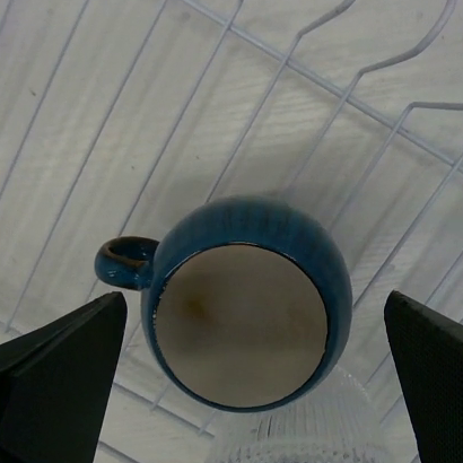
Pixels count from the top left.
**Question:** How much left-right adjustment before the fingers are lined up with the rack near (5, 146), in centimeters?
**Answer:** left by 13.3 centimeters

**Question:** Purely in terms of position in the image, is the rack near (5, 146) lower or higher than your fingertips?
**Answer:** higher

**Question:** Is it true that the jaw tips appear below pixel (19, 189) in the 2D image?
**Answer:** yes

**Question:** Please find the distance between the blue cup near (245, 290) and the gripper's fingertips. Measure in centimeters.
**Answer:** around 0.6 centimeters

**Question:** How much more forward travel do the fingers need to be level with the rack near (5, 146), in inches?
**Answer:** around 4.2 inches

